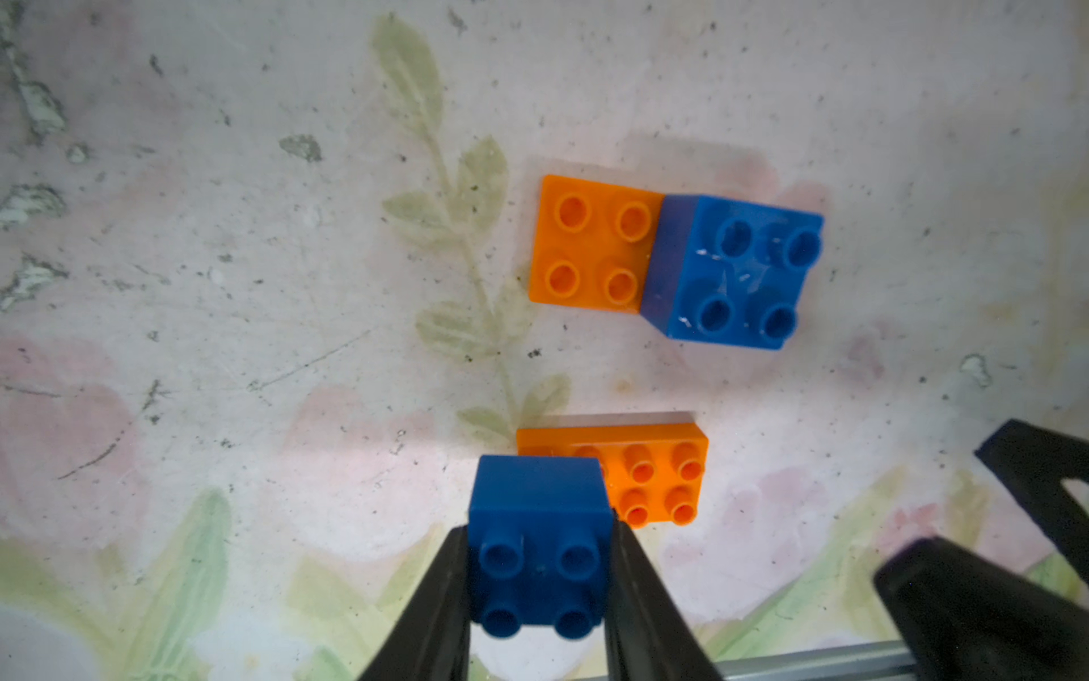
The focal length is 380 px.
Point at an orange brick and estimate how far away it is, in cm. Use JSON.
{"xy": [595, 221], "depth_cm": 10.1}
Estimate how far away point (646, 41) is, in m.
0.099
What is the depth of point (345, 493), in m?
0.130
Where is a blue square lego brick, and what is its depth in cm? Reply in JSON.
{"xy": [539, 507], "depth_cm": 8.3}
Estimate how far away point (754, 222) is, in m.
0.082
